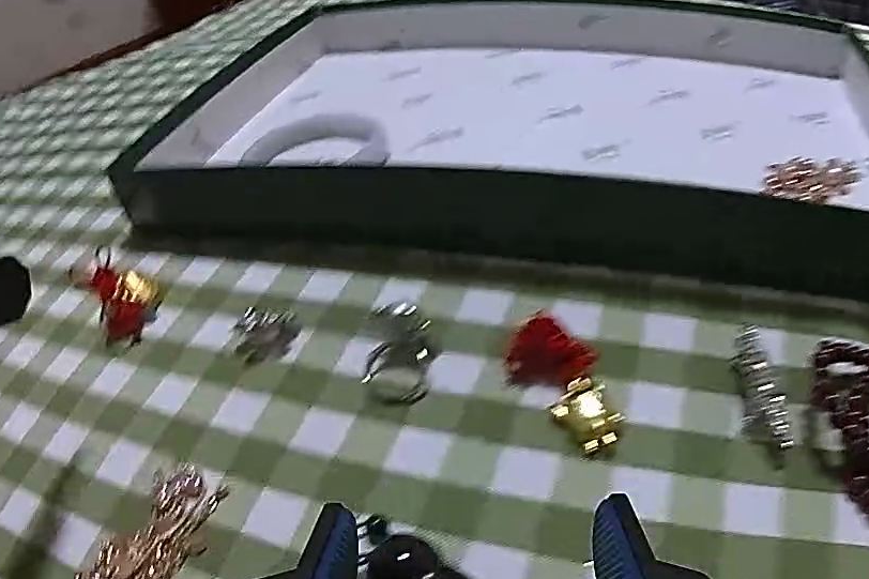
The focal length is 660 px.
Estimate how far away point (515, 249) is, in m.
0.22
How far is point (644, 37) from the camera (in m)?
0.34
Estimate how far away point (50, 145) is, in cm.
37.3
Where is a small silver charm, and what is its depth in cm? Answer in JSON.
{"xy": [762, 399], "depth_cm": 16.4}
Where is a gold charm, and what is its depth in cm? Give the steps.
Position in the image: (583, 409)
Edges: (565, 387), (614, 443)
Span in pixels = sqrt((614 - 565)**2 + (443 - 387)**2) = 74 px
Physical span ~ 2.0 cm
Distance = focal length * physical span / span in pixels = 660 * 2.0 / 74 = 17.8 cm
